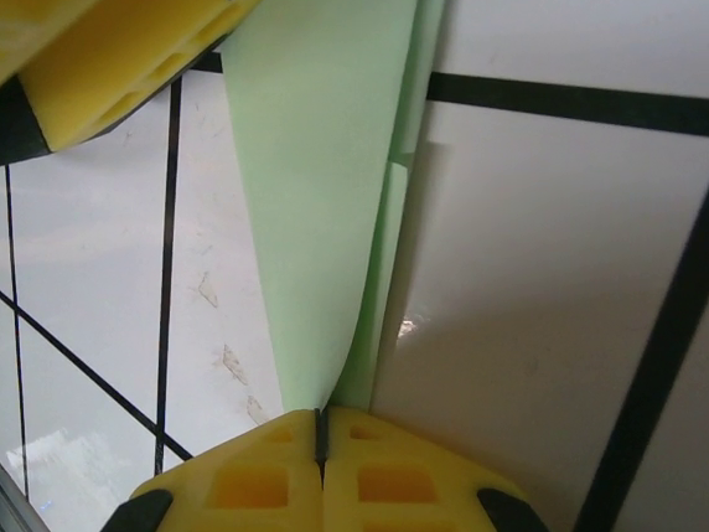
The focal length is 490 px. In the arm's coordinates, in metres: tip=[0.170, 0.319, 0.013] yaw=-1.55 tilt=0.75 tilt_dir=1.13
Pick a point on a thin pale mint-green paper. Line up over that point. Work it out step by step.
Thin pale mint-green paper: at (316, 60)
Going straight down, the gripper lands at: (335, 429)
Gap right in the image ≈ 0.000 m
Gap up in the image ≈ 0.069 m
Image right, in the arm's axes = (cos(yaw), sin(yaw)) = (cos(-1.55), sin(-1.55)) = (0.021, -1.000)
Image up, in the arm's axes = (-sin(yaw), cos(yaw)) = (1.000, 0.021)
Move = gap right · image right + gap up · image up = 0.000 · (0.021, -1.000) + 0.069 · (1.000, 0.021) = (0.069, 0.001) m
Goal = tip + move = (0.170, 0.319) + (0.069, 0.001) = (0.239, 0.320) m
Length of the move = √(0.069² + 0.001²) = 0.069 m
Lined up before the move (within 0.02 m)? 0.069 ≥ 0.02, so no
